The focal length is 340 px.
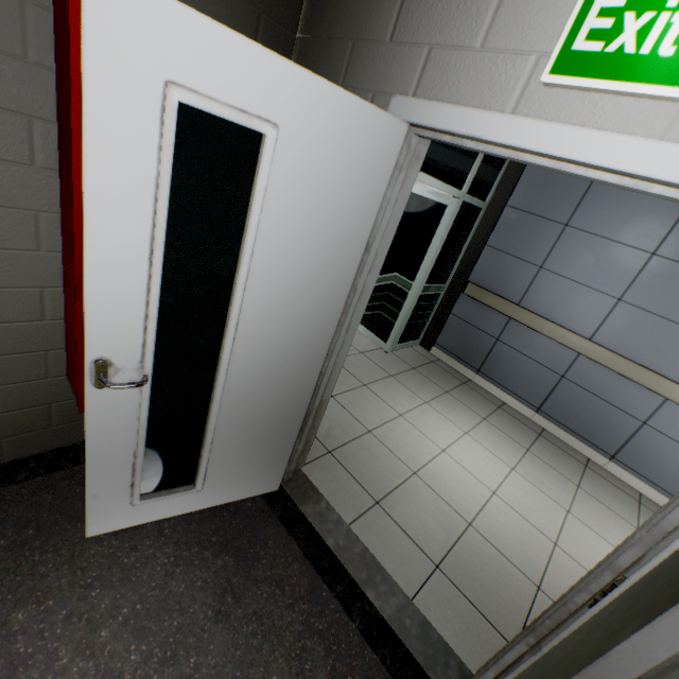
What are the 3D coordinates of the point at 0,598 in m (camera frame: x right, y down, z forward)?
(-1.34, 1.03, 1.34)

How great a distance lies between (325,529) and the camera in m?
2.04

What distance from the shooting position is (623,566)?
1054mm

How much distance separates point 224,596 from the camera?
5.20 feet

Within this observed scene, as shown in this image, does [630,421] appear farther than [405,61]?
Yes

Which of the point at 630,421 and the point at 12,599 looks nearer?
the point at 12,599

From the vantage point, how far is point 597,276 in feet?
11.7

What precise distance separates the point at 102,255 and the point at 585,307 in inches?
168

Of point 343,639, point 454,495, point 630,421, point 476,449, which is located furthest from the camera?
point 630,421

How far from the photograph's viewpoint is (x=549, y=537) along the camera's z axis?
2561 millimetres

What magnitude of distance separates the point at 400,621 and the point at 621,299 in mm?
3588

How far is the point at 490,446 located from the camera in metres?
3.36

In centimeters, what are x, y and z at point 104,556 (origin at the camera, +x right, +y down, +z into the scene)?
(-109, 100, 157)

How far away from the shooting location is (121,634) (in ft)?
4.48

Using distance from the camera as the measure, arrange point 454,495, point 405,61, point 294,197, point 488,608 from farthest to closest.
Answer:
1. point 454,495
2. point 488,608
3. point 405,61
4. point 294,197

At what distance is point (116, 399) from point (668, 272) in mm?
4470

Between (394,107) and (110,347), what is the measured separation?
1.38 meters

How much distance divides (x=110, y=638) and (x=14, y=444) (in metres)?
1.10

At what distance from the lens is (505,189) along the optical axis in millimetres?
4023

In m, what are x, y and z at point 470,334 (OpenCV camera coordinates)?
(1.75, -0.06, 4.54)

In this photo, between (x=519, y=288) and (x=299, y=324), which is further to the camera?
(x=519, y=288)

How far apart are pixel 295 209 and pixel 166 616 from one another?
1.78 meters

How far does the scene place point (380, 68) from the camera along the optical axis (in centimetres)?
137
